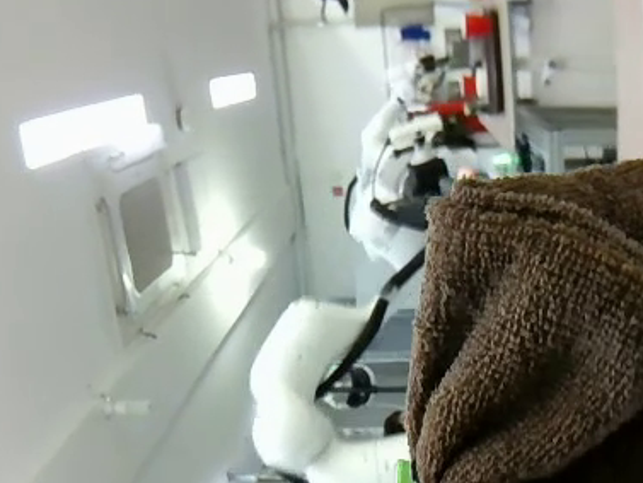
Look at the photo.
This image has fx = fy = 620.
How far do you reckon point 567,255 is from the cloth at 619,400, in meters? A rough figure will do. 0.03 m.
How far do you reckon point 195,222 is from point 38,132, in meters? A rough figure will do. 1.46 m.
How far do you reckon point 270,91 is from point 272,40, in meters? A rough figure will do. 0.56 m.
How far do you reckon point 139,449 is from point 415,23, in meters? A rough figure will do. 4.62 m.
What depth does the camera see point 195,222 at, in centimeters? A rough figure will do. 369 cm.
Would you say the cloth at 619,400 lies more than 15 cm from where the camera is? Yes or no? No.
